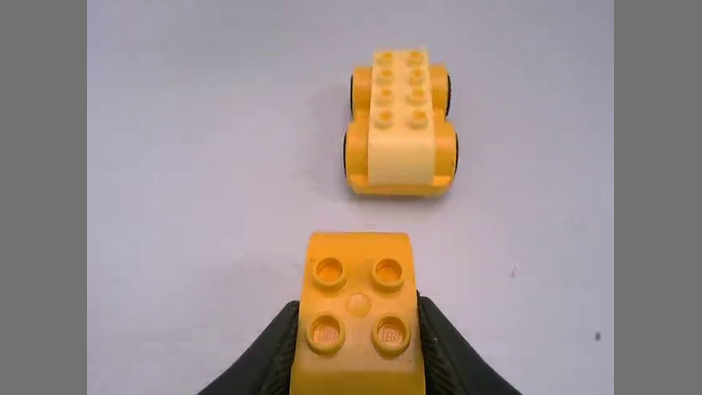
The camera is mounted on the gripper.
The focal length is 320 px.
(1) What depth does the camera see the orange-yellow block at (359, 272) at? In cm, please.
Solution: around 9.1 cm
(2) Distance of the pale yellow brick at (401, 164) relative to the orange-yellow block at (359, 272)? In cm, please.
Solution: around 7.6 cm
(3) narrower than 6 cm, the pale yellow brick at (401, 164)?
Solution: yes
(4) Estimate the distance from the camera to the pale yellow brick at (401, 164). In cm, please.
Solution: around 15.4 cm
